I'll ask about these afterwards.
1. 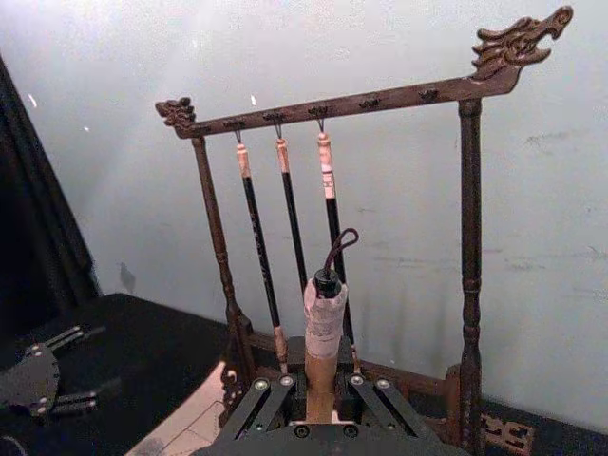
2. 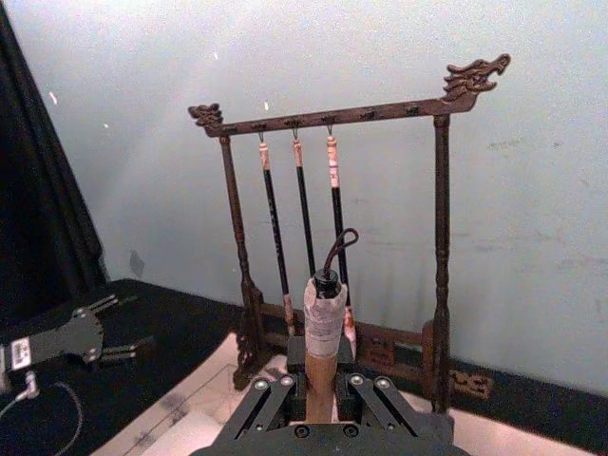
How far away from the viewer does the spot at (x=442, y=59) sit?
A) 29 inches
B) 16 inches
B) 16 inches
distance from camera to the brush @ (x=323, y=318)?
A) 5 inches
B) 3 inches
A) 5 inches
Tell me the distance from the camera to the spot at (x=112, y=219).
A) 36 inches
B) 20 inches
A) 36 inches
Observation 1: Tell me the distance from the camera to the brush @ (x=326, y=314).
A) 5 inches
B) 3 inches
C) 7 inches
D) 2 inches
A) 5 inches
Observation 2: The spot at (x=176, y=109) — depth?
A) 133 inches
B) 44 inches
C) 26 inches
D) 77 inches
C) 26 inches
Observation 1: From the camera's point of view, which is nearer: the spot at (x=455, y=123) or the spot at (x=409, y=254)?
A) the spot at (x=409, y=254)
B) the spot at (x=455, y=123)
B) the spot at (x=455, y=123)
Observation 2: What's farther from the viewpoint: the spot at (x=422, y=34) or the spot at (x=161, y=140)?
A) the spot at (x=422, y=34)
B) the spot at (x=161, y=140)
B) the spot at (x=161, y=140)
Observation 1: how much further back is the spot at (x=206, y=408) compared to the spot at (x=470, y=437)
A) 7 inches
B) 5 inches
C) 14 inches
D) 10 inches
A) 7 inches
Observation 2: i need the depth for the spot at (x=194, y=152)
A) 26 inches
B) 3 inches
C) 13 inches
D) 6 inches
A) 26 inches
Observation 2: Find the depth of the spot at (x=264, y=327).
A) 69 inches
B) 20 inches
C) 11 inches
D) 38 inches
B) 20 inches
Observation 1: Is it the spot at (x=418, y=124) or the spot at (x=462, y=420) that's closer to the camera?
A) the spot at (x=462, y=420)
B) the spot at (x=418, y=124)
A) the spot at (x=462, y=420)
